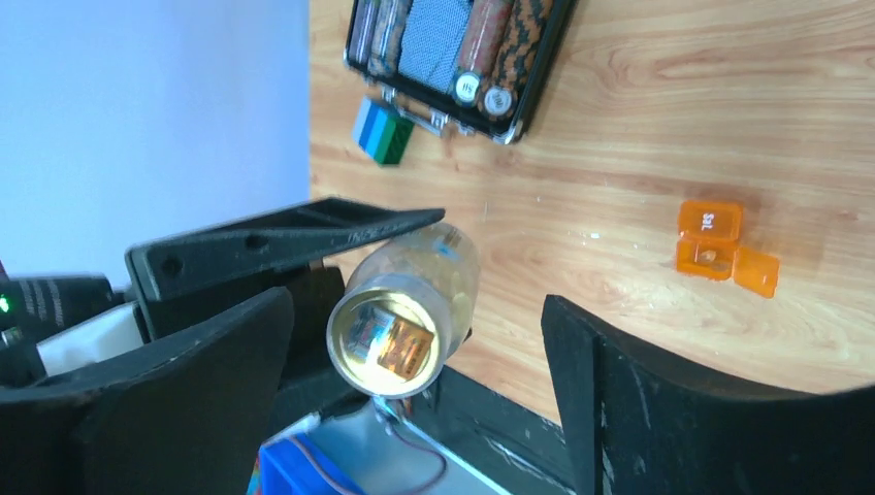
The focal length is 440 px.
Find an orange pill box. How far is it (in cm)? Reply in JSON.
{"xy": [709, 219], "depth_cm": 33.0}
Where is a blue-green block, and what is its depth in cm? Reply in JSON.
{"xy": [384, 129], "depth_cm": 56.5}
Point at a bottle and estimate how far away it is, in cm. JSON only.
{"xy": [402, 315], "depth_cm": 14.1}
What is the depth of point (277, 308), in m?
0.135
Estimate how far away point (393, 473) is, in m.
0.703
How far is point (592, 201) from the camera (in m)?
0.417
